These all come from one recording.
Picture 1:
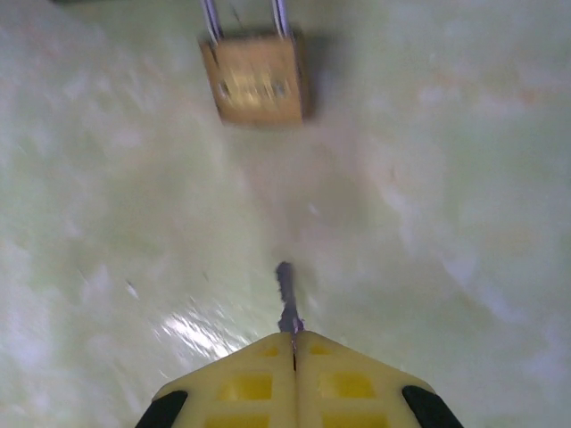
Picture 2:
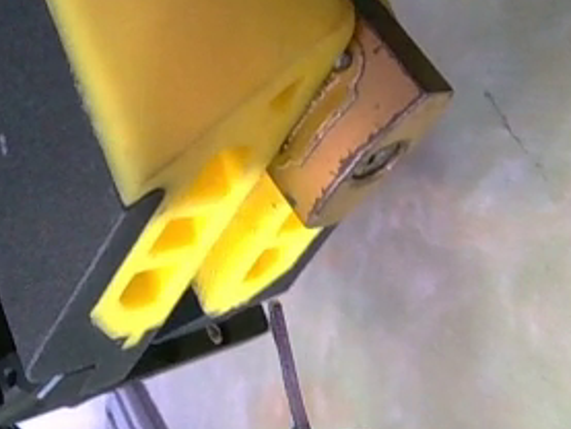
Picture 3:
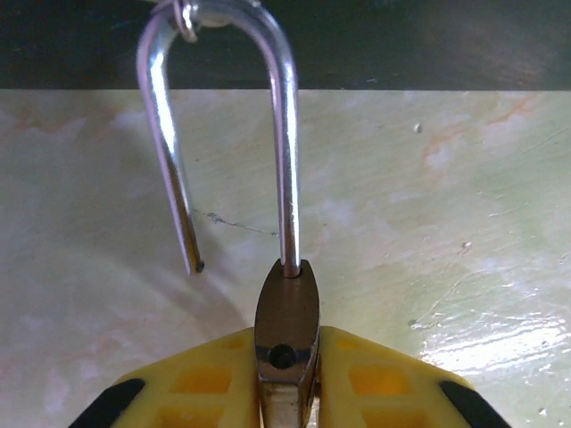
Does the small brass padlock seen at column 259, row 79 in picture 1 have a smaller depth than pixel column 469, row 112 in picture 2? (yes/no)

Yes.

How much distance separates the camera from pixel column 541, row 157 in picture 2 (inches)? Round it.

8

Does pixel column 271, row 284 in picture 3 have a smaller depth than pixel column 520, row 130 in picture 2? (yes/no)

Yes.

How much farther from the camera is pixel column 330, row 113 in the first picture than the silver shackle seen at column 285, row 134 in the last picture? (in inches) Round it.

2

